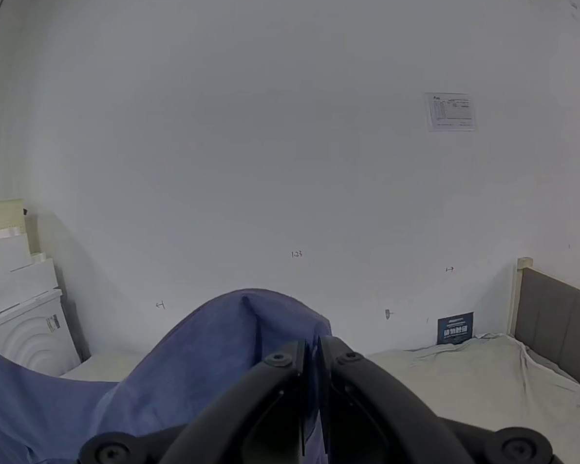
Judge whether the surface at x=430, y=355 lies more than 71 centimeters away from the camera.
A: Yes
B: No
A

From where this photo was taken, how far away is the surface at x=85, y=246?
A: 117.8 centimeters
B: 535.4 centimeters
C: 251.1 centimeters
A

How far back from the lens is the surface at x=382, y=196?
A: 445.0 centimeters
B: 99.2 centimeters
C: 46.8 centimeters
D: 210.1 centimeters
B

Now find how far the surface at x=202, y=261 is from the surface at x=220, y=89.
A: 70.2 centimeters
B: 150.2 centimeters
A

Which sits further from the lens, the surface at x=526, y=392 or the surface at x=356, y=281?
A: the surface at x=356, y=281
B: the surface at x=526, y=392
A

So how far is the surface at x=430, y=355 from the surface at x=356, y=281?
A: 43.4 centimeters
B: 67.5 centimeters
A

